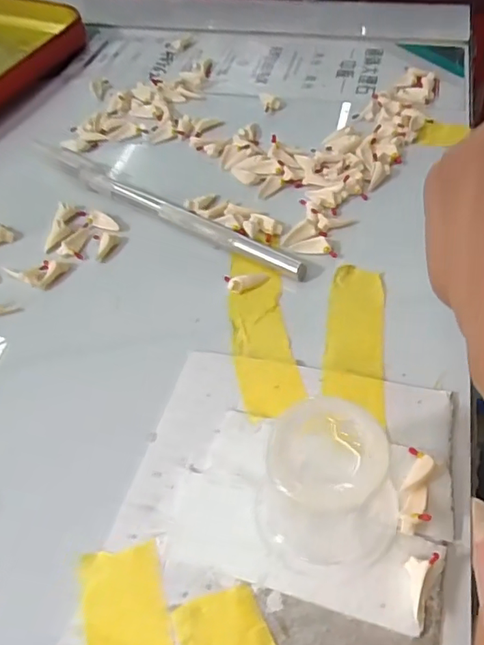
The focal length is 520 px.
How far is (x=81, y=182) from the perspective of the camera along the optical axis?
0.817 feet

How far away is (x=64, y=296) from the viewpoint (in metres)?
0.21

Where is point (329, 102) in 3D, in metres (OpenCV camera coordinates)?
(0.049, -0.118, 0.283)

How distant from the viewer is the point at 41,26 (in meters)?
0.37

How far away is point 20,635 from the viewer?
0.446 feet

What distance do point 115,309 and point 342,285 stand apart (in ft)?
0.28

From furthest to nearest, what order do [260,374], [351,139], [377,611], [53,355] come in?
[351,139], [53,355], [260,374], [377,611]

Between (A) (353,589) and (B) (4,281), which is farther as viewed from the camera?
(B) (4,281)

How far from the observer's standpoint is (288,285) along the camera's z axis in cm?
19.9

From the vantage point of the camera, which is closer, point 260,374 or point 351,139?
point 260,374

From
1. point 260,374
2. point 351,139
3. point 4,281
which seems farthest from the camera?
point 351,139

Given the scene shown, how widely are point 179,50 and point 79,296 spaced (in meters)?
0.20

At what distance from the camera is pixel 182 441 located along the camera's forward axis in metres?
0.16

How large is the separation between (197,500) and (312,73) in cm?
25.5

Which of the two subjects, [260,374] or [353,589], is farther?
[260,374]

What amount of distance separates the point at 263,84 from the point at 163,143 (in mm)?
76

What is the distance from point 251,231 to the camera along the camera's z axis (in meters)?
0.22

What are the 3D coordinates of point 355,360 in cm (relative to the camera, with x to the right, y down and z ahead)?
(3.9, 1.3, 17.1)

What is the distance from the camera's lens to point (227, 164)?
252 mm

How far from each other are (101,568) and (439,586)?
0.291 feet

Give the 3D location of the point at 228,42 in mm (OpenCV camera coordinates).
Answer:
(-6, -172, 336)

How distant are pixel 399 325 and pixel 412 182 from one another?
85mm

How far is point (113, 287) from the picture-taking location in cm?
21.2
